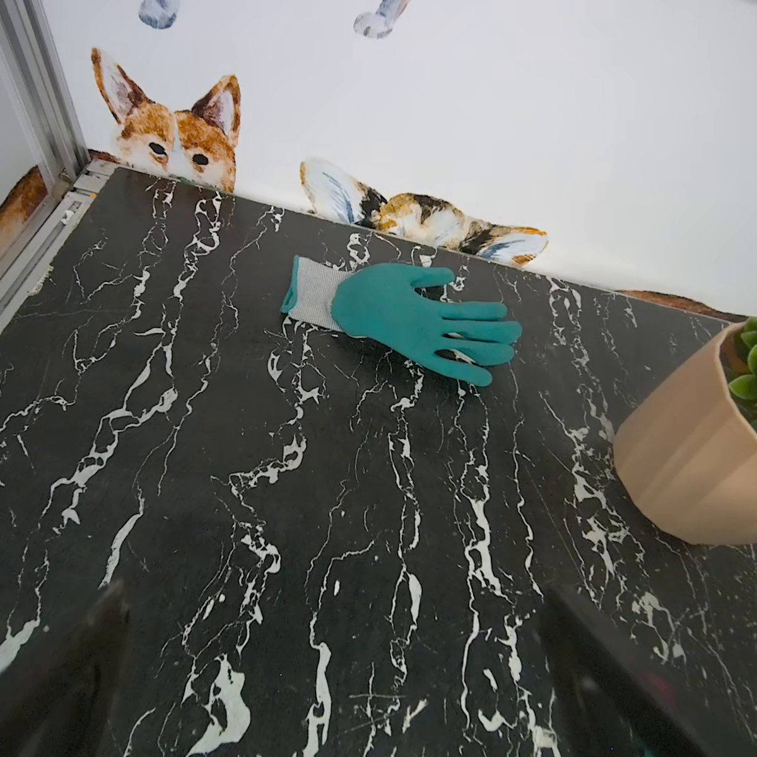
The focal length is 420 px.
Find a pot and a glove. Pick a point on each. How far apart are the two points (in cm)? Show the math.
Pot: pixel (703, 477), depth ≈ 28.5 cm
Glove: pixel (371, 303), depth ≈ 38.6 cm
Offset across the image ≈ 25.0 cm
Depth offset = 38.6 − 28.5 = 10.1 cm
Straight-line distance = √(offset across the image² + depth offset²) = √(25.0² + 10.1²) = 27.0 cm
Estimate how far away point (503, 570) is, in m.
0.31
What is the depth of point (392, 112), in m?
0.42
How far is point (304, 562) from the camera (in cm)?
28.7
